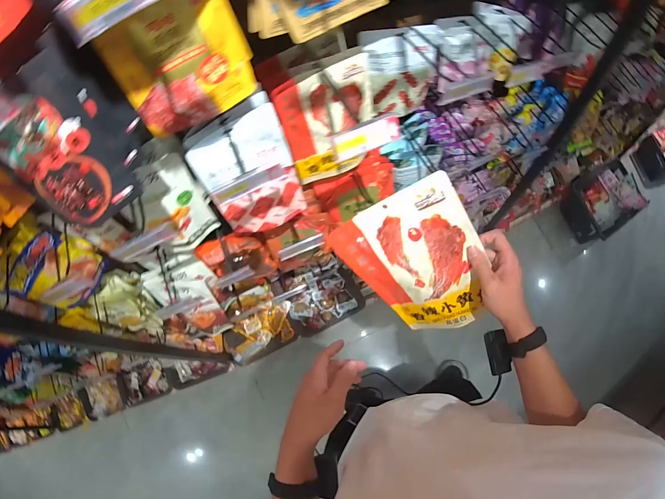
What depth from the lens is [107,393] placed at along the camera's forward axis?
127.7 centimetres

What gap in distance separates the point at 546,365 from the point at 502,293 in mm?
126

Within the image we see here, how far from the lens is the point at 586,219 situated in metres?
1.321

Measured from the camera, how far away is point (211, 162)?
1.767 ft

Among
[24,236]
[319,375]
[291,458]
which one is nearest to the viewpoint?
[291,458]

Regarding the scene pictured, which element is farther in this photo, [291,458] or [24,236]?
[24,236]

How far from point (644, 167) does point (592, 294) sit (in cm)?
82.5

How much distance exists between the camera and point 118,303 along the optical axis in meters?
0.753

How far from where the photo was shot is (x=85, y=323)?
30.05 inches

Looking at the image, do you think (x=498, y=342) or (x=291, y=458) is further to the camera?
(x=498, y=342)

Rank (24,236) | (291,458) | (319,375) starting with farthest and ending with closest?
(24,236), (319,375), (291,458)

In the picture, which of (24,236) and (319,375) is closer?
(319,375)

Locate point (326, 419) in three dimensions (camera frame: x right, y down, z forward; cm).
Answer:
(-0.7, 20.8, 40.0)

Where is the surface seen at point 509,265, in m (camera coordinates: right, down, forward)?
(0.243, 0.023, 0.443)

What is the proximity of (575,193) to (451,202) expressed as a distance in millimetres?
1338

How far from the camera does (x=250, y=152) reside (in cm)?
55.0

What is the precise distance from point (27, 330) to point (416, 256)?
175.4 centimetres

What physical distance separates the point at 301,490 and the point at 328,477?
0.051 m

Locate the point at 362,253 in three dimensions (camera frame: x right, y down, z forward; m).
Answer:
(0.043, 0.006, 0.512)

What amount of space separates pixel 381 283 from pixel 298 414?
236mm

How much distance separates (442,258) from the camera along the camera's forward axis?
48.2 cm

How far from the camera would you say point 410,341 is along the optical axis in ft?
4.835

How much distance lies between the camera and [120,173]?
0.353 m
